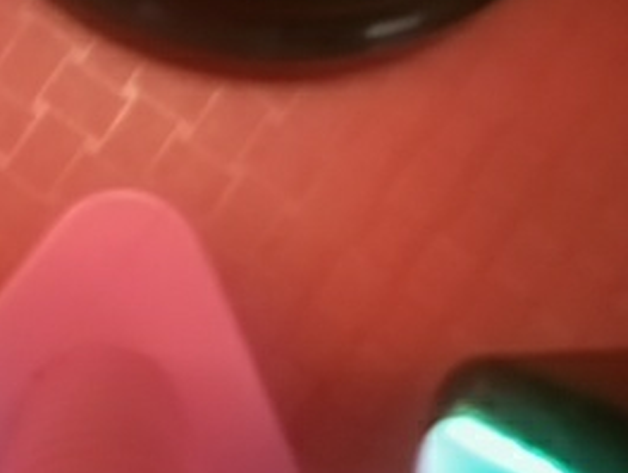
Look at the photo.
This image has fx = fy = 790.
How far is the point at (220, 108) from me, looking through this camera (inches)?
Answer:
Looks like 3.9 in.
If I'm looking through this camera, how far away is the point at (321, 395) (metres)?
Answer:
It's roughly 0.102 m from the lens.
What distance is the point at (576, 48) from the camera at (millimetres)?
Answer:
Looks like 110 mm.
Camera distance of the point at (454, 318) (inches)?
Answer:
Roughly 4.2 in from the viewpoint.
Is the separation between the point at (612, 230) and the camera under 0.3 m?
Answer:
Yes
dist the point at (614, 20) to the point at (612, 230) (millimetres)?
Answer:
Approximately 28 mm.
